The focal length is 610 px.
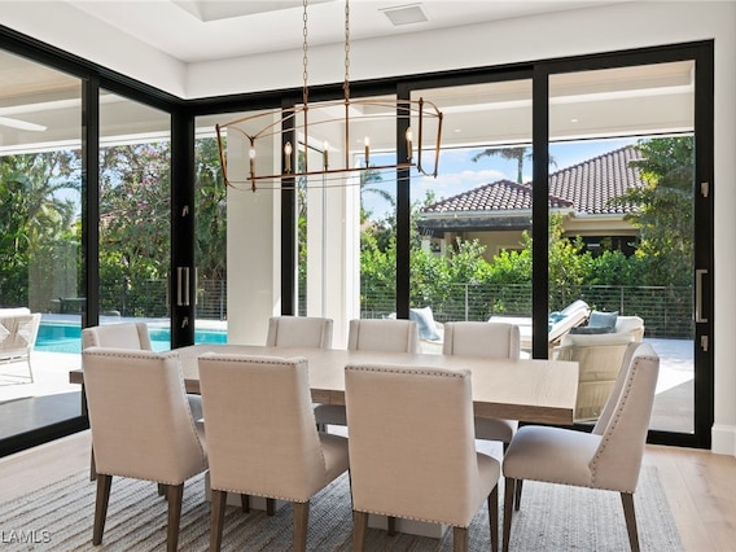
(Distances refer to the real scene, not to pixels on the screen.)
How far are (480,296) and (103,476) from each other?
9.27 feet

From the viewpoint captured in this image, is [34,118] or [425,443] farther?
[34,118]

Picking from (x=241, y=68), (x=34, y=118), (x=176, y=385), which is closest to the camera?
(x=176, y=385)

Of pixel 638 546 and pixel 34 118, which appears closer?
pixel 638 546

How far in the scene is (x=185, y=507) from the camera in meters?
3.01

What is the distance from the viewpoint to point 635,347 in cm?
268

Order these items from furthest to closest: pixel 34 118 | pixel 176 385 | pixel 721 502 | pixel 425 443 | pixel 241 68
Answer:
pixel 241 68 → pixel 34 118 → pixel 721 502 → pixel 176 385 → pixel 425 443

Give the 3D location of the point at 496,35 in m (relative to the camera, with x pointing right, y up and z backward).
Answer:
(0.91, 1.70, -4.33)

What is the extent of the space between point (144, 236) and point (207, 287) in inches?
28.0

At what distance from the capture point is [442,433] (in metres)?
2.00

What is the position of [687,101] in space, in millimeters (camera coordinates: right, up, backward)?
(2088, 1139, -3977)

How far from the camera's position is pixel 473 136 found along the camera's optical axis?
4.51m

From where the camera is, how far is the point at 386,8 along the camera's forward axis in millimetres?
4132

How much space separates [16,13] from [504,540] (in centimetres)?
402

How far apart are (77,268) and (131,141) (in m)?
1.17

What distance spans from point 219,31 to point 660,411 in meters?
4.13

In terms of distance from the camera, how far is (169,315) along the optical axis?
5335 millimetres

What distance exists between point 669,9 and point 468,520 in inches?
139

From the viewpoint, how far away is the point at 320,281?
5103 millimetres

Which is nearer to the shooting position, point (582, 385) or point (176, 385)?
point (176, 385)

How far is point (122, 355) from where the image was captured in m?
2.38

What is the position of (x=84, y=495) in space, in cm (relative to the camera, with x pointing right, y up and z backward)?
(-145, -112, -315)

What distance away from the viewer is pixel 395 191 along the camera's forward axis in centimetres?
474
